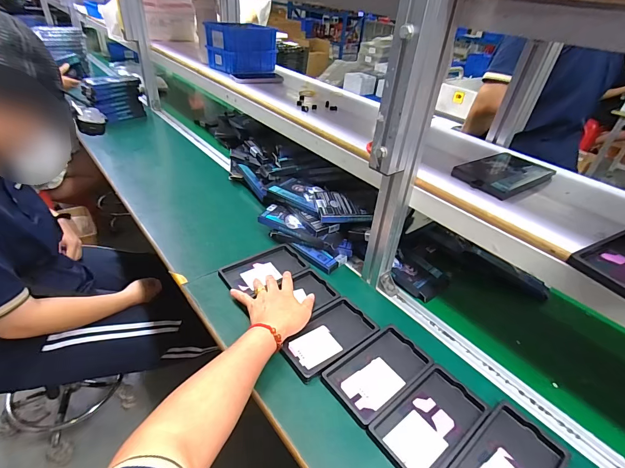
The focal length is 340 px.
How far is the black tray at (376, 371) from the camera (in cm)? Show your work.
Edges: (340, 402), (408, 339)
True span: about 14.2 cm
Apparent span = sqrt((408 - 340)^2 + (402 - 339)^2) = 93 px
Depth = focal length * true span / apparent span = 340 * 14.2 / 93 = 51.9 cm
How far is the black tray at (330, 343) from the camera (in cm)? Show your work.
Edges: (289, 364), (361, 311)
True span: about 14.7 cm
Apparent span = sqrt((361 - 289)^2 + (364 - 311)^2) = 89 px
Depth = focal length * true span / apparent span = 340 * 14.7 / 89 = 56.2 cm
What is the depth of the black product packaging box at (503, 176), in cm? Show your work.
Edges: (450, 174), (555, 172)
True span: about 18.3 cm
Apparent span = sqrt((555 - 450)^2 + (174 - 172)^2) = 105 px
Depth = focal length * true span / apparent span = 340 * 18.3 / 105 = 59.3 cm
